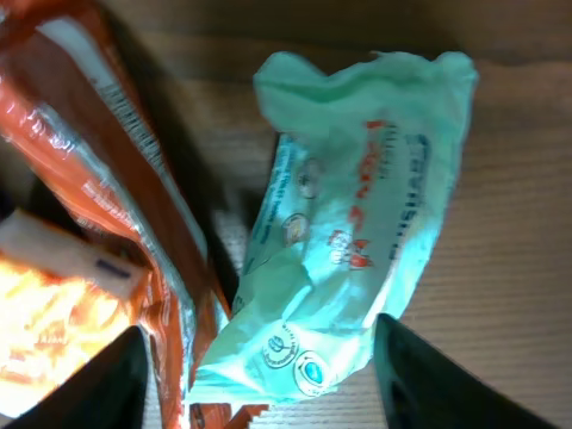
Operator: Roughly how far is the point at (279, 88) from the point at (232, 132) in the actual scene?
A. 12 mm
B. 39 mm
C. 71 mm
D. 22 mm
Robot: D.
Operator: More than 69 mm between the camera and the point at (335, 322)?
A. No
B. Yes
Robot: B.
Operator: How far away from the viewer does the point at (17, 330) sit?
A. 71 mm
B. 108 mm
Robot: B.
Operator: Distance of the point at (279, 88) from the lens?
A. 388 mm
B. 126 mm
C. 221 mm
Robot: B.
Operator: Determine whether the point at (31, 379) is positioned farther from the camera than the point at (513, 75).
A. Yes
B. No
Robot: B.
Operator: Let me know the depth of the point at (232, 132).
A. 234 mm
B. 719 mm
C. 410 mm
D. 134 mm
Robot: D.
Operator: What is the depth value of the point at (198, 217)?
A. 82 mm
B. 142 mm
C. 244 mm
Robot: B.
Operator: The point at (17, 330) and the point at (198, 217): distance?
A. 262 mm
B. 34 mm
C. 67 mm
D. 133 mm
Robot: C.
